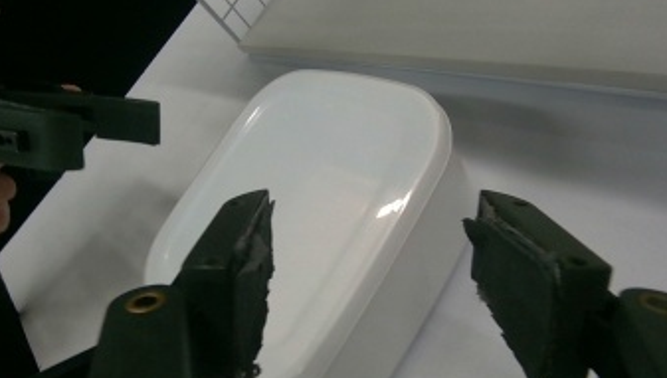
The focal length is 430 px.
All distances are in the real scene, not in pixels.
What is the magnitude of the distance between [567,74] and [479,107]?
43 millimetres

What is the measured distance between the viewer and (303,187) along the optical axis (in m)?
0.165

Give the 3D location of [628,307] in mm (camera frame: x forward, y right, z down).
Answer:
(64, 45, 18)

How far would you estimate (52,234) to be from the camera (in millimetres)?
404

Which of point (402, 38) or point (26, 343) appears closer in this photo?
point (402, 38)

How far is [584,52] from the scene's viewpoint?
0.186 meters

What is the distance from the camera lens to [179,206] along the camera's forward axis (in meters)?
0.201

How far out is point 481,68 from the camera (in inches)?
8.63

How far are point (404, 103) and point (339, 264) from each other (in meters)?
0.063

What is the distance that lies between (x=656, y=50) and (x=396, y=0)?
15.3 cm

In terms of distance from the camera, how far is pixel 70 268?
1.173 ft

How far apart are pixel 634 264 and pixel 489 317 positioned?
5.4 centimetres

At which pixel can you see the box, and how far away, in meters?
(315, 222), 0.153 meters

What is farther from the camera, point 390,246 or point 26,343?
point 26,343

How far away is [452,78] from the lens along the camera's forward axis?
0.241 meters

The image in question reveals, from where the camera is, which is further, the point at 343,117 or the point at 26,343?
the point at 26,343

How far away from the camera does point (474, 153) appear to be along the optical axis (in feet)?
0.686

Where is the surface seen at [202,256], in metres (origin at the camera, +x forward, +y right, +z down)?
(0.072, -0.022, 0.011)
